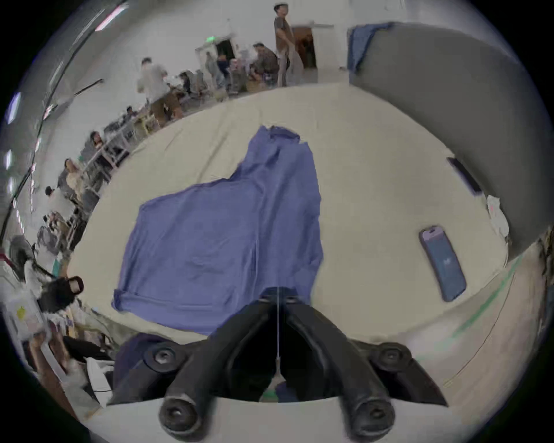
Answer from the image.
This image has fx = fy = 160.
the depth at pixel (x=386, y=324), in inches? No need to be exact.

~7 inches

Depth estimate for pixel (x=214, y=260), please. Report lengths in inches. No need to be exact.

~12 inches

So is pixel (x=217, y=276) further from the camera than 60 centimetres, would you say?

Nope

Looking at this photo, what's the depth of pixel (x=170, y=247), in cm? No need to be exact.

~34 centimetres

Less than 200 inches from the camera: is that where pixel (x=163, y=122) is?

Yep

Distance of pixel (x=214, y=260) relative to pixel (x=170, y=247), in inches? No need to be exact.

~6 inches

